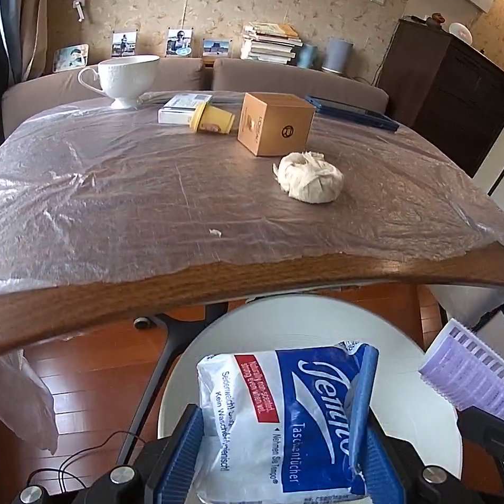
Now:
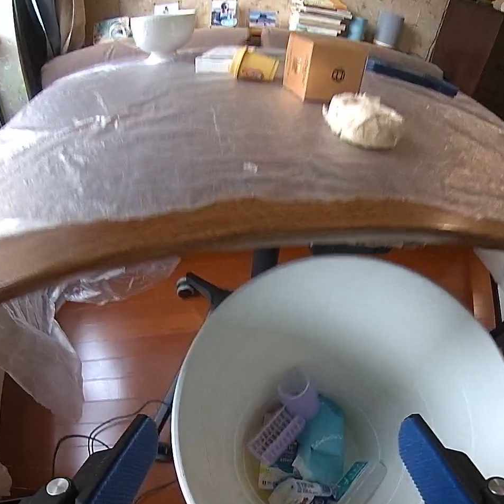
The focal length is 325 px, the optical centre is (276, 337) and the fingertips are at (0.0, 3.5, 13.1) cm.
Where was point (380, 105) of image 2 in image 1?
[324, 163]
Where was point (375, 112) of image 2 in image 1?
[318, 172]
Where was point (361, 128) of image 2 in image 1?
[306, 188]
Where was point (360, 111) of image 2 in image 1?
[306, 173]
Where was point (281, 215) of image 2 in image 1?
[242, 277]
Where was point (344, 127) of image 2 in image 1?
[292, 187]
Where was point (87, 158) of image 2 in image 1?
[73, 218]
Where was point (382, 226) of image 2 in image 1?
[322, 279]
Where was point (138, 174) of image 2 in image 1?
[122, 239]
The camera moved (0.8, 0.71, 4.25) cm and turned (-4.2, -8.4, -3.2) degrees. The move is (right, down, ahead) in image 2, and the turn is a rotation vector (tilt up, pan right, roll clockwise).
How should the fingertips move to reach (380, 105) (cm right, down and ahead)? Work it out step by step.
In image 1: (324, 163)
Lens distortion: too large to triangulate
Depth ≈ 18.7 cm
Right of the camera ≈ 7.8 cm
Down from the camera ≈ -17.1 cm
Offset = (right, down, depth) − fingertips = (7.8, -17.1, 18.7) − (0.0, 3.5, 13.1) = (7.8, -20.6, 5.6) cm
Is that point where the fingertips would close? no
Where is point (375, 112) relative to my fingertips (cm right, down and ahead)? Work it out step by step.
In image 1: (318, 172)
Lens distortion: too large to triangulate
Depth ≈ 16.7 cm
Right of the camera ≈ 6.5 cm
Down from the camera ≈ -14.6 cm
Offset = (right, down, depth) − fingertips = (6.5, -14.6, 16.7) − (0.0, 3.5, 13.1) = (6.5, -18.1, 3.6) cm
Is that point where the fingertips would close? no
